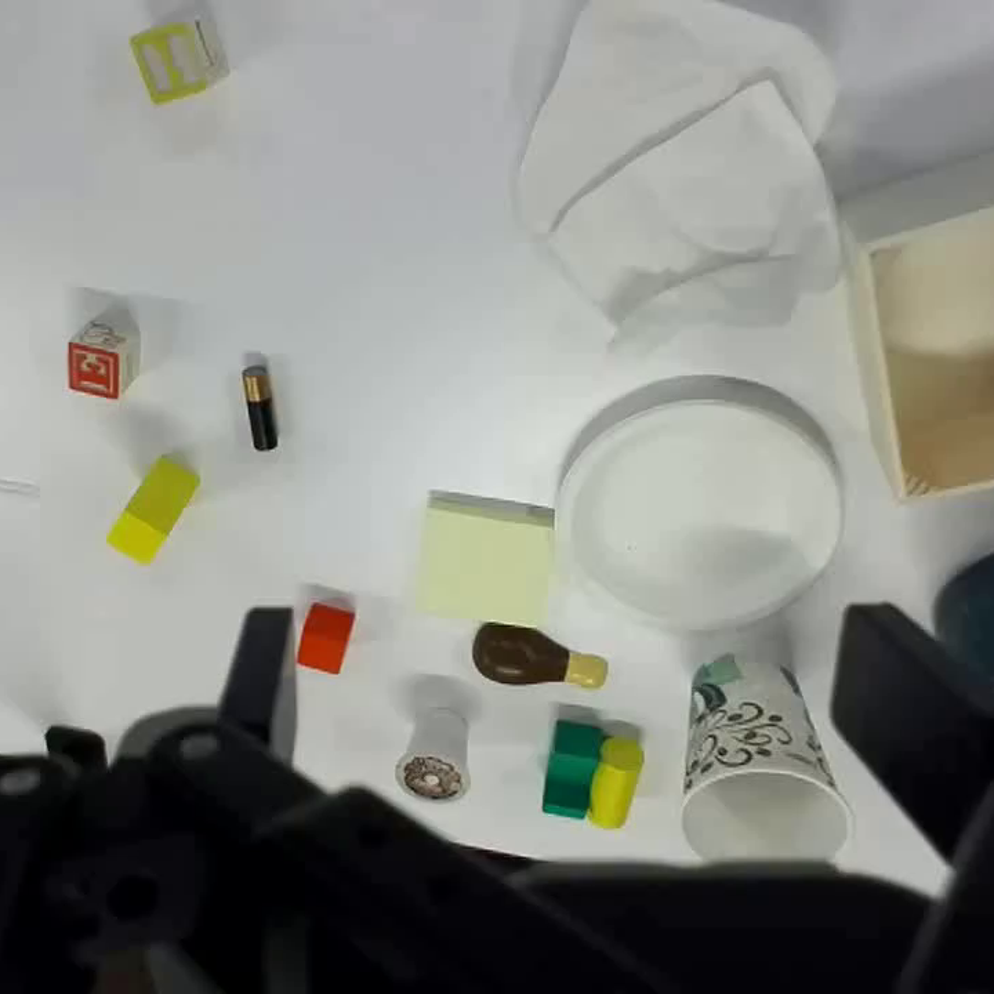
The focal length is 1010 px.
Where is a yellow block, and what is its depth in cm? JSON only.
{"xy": [159, 501], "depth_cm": 58.2}
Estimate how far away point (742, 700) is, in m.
0.581
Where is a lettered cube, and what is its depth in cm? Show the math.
Location: (104, 347)
Opposite edges: (104, 314), (104, 396)
Span in pixels = 396 − 314 = 82 px
Real span ≈ 4.7 cm
Depth = focal length × real span / span in pixels = 1010 × 4.7 / 82 = 57.9 cm
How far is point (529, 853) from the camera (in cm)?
76.3
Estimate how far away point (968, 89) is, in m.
0.427
